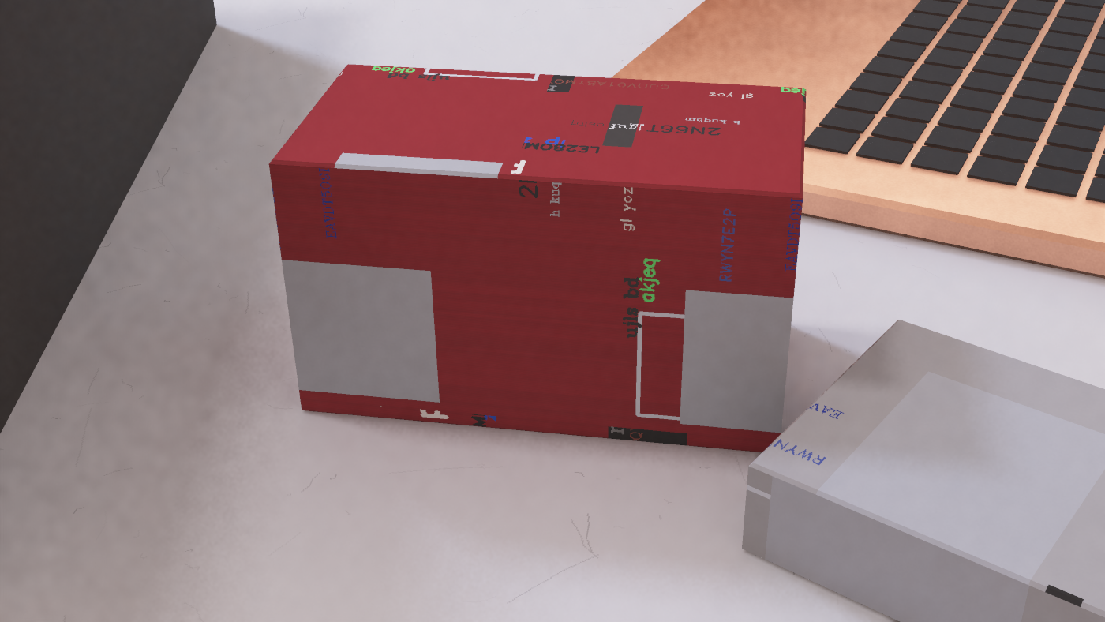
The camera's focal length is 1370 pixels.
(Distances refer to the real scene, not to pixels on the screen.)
[request] What's the distance between the spot at pixel column 515, row 18 and the spot at pixel column 306, row 155?
[reply] approx 0.315 m
[request] What's the distance between the box at column 545, row 252 and the spot at pixel column 161, row 2?
[reply] approx 0.273 m
[request] What's the distance between the spot at pixel column 510, row 324 and the spot at pixel column 386, row 145?
[reply] approx 0.054 m
